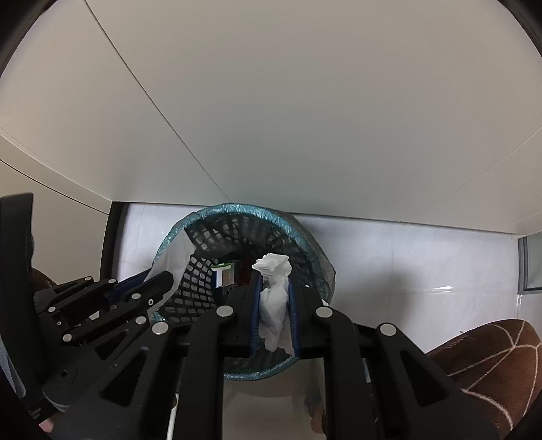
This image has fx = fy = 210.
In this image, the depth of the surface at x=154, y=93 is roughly 13 centimeters.
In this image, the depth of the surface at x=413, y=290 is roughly 48 centimeters.
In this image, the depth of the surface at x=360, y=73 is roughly 11 centimeters.
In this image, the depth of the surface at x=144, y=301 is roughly 12 centimeters.
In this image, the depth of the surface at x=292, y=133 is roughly 19 centimeters.
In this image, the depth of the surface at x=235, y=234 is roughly 39 centimeters.
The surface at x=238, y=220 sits 33 centimeters from the camera.
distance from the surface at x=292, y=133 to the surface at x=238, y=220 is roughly 18 centimeters
